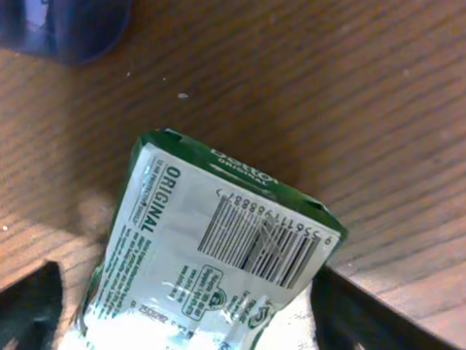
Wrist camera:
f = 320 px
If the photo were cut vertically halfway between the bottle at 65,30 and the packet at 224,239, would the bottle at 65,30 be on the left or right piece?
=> left
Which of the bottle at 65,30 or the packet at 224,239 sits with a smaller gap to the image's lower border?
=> the packet
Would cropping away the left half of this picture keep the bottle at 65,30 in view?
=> no
